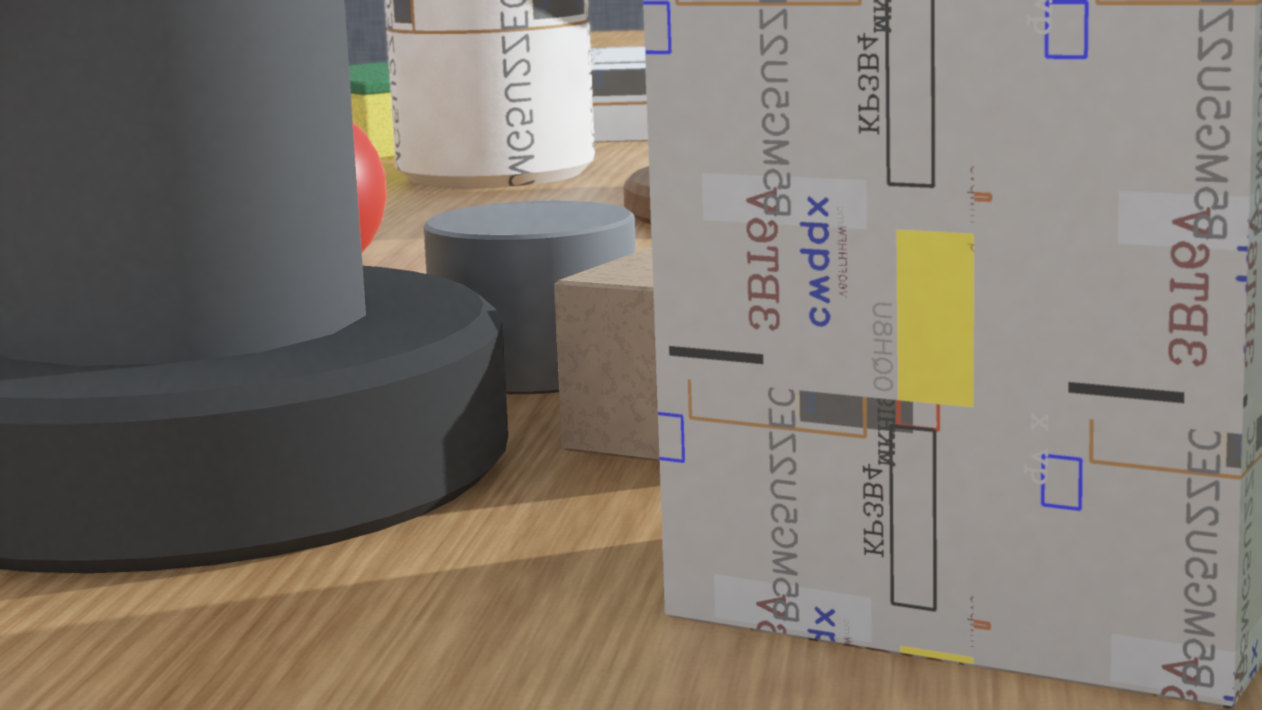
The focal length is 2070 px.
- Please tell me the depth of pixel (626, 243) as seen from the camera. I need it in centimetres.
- Approximately 52.9 cm.
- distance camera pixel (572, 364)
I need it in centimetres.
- Approximately 46.4 cm.
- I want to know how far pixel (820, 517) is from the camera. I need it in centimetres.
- Approximately 34.3 cm.
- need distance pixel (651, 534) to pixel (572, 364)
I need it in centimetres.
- Approximately 6.6 cm.
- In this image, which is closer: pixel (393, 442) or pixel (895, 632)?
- Pixel (895, 632).
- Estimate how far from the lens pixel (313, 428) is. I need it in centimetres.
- Approximately 40.0 cm.
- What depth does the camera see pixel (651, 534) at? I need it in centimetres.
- Approximately 40.9 cm.
